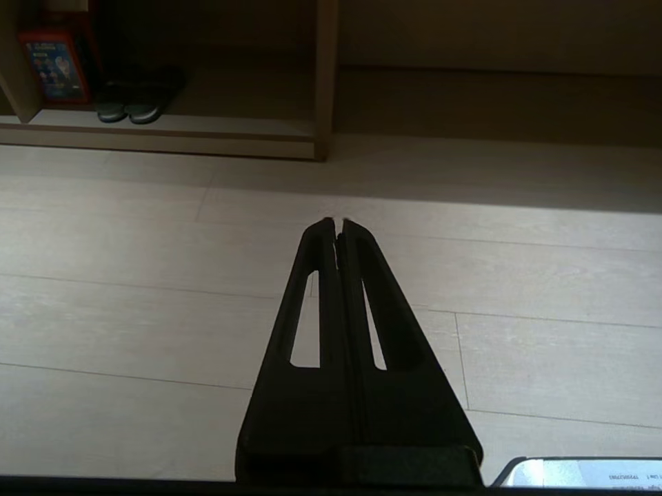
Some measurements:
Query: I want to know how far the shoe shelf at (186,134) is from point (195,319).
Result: Close to 538 millimeters.
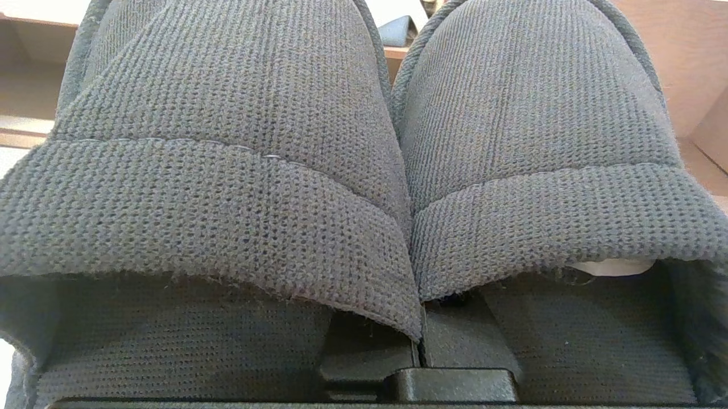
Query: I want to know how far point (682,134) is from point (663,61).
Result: Close to 371 millimeters.
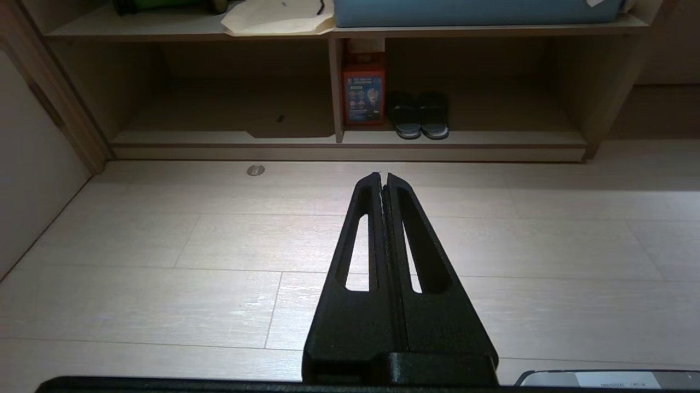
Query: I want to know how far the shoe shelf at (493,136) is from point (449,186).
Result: Close to 241 millimeters.
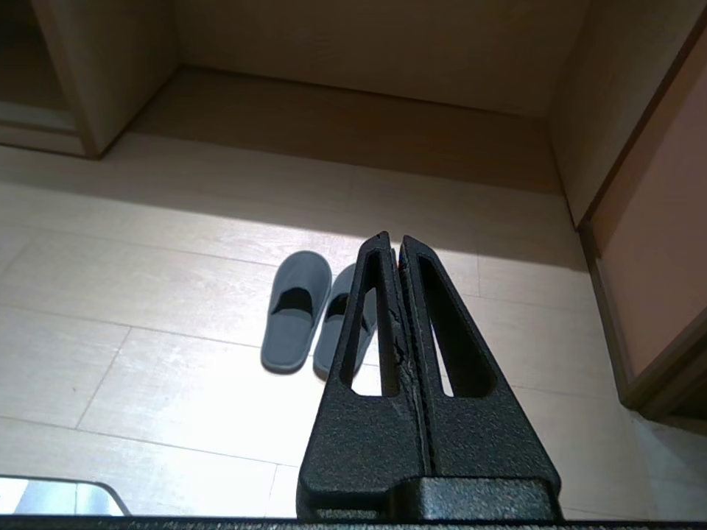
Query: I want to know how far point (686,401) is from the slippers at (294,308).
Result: Close to 689 millimeters.
